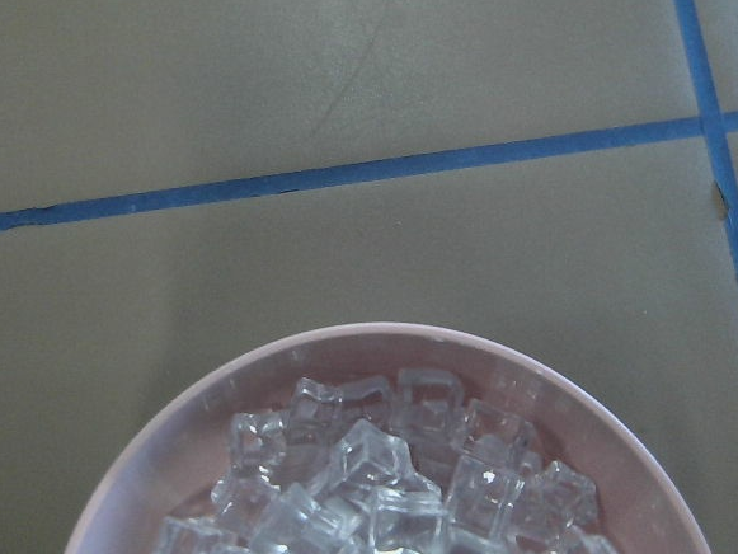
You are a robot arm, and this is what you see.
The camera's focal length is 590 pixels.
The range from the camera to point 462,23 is 0.304 metres.
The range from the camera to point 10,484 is 0.278 metres.
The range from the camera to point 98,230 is 0.295 metres.
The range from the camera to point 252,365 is 0.187 metres.
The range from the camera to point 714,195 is 0.287 metres.
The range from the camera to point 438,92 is 0.299 metres.
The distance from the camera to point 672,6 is 0.301 metres.
